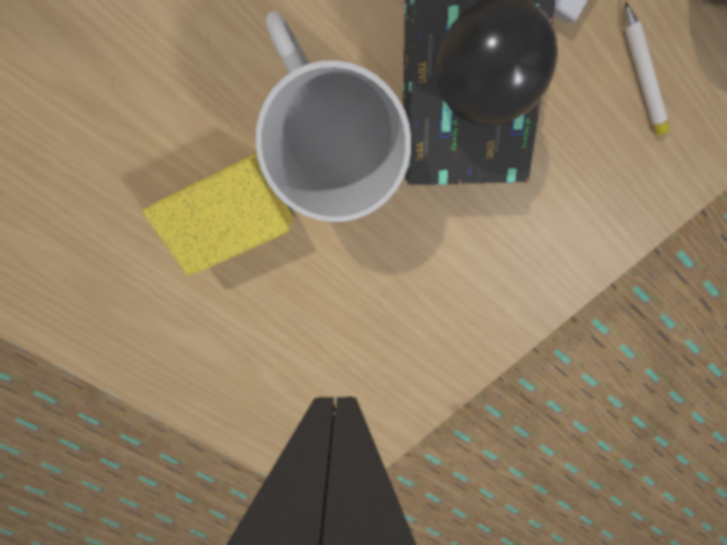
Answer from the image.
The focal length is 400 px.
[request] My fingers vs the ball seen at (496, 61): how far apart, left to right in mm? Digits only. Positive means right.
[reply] +78
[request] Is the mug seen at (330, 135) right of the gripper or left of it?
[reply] left
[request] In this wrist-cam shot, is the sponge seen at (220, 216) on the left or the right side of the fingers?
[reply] left
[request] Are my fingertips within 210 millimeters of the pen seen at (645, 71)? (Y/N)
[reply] N.
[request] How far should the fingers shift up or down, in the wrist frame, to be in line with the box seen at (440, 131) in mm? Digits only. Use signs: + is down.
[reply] -77
